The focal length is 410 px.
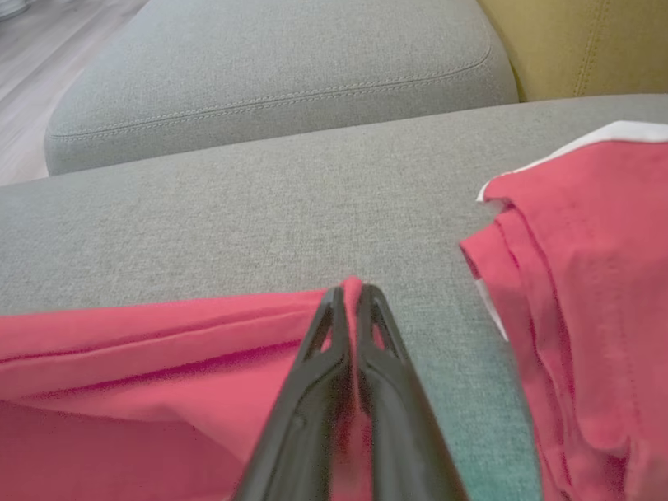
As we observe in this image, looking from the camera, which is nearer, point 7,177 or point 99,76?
point 99,76

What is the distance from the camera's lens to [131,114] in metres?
0.443

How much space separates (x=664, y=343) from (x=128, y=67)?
0.558 metres

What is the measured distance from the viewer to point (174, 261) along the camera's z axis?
0.206 m

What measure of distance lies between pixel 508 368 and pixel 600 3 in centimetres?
34.5

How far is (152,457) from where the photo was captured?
0.121m

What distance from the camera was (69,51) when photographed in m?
1.791

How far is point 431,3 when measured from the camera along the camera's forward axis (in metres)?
0.473

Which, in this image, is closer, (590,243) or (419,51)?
(590,243)

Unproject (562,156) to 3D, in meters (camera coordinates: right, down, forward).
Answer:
(0.087, -0.036, 0.152)

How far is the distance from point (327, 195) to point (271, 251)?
1.96 inches

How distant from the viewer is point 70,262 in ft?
0.720

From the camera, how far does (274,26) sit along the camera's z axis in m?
0.474

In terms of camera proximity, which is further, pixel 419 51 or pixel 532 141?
pixel 419 51

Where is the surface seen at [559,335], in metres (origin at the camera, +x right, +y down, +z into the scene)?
(0.064, 0.024, 0.112)

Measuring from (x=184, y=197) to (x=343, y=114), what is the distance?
0.216 meters

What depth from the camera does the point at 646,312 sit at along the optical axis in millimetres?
104
